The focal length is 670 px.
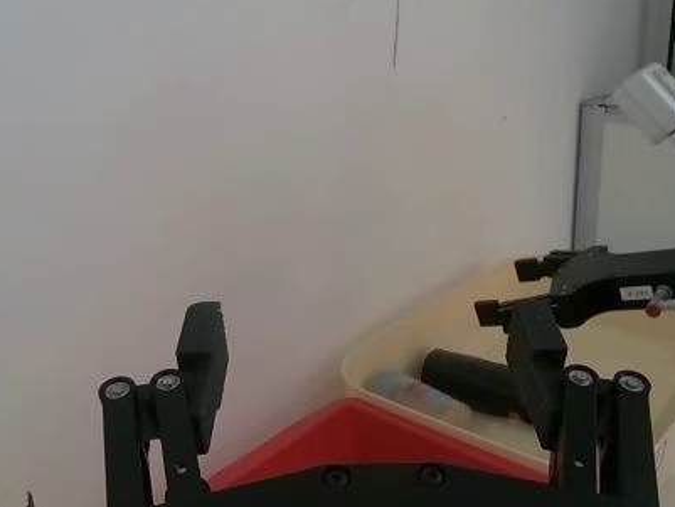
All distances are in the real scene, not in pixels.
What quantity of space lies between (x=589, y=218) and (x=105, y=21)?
759 mm

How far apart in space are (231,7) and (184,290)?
0.607ft

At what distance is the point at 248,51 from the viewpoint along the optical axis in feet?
1.455

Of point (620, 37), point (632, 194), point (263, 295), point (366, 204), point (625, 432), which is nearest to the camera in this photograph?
point (625, 432)

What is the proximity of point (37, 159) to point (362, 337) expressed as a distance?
1.144 feet

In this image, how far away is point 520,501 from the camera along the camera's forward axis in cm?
11.3

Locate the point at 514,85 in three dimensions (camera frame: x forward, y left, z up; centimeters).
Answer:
(75.4, -20.1, 19.1)

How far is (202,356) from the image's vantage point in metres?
0.164

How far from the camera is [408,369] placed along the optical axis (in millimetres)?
651

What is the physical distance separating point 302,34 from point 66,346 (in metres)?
0.266

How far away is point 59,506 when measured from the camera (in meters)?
0.388

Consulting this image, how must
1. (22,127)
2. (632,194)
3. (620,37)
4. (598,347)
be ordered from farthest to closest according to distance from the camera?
(620,37)
(632,194)
(598,347)
(22,127)

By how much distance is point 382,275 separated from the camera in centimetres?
62.2

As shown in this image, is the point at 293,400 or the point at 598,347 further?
the point at 598,347

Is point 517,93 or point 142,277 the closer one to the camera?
point 142,277

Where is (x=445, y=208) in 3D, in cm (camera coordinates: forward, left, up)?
(68.7, -11.2, 4.7)

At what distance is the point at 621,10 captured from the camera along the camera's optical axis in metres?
1.019

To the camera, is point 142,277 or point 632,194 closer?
point 142,277

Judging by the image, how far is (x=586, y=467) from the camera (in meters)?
0.134

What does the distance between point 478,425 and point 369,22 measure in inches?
13.76

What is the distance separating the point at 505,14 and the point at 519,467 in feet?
1.606

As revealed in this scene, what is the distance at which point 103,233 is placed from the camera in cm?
38.5

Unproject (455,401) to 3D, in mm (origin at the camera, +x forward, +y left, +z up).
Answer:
(568, -102, -128)
